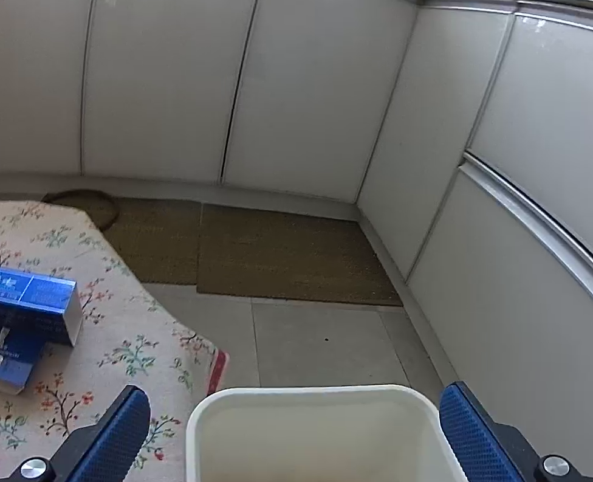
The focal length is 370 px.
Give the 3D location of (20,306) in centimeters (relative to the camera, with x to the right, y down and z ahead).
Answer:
(-21.6, 4.4, 23.2)

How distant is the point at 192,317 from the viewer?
0.690 meters

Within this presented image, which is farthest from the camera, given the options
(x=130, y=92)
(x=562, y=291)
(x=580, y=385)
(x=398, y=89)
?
(x=398, y=89)

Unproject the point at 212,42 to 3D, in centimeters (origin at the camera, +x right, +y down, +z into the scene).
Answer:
(-19.6, -48.3, 79.8)

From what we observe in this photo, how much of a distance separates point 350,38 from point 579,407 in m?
0.900

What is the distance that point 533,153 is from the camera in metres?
0.475

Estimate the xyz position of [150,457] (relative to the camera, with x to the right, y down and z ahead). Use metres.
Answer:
(-0.101, 0.146, 0.212)

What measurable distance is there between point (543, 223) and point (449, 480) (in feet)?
1.233

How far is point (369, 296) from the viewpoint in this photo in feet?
2.874

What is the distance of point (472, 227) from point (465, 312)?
0.148m

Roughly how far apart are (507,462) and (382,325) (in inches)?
29.83

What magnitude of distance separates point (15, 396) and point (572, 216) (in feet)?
2.075

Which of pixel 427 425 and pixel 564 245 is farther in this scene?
pixel 564 245

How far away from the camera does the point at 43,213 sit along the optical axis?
0.419 metres

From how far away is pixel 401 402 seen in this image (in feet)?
1.032

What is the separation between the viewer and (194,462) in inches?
8.41

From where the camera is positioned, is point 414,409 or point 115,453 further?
point 414,409

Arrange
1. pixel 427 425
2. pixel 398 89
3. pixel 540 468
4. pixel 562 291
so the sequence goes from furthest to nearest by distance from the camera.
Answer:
1. pixel 398 89
2. pixel 562 291
3. pixel 427 425
4. pixel 540 468

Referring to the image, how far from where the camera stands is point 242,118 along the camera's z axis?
3.024 feet

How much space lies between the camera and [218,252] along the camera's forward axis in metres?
0.888

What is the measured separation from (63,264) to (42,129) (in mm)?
709

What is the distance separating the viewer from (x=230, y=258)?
877mm

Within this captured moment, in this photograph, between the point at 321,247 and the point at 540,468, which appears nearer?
the point at 540,468
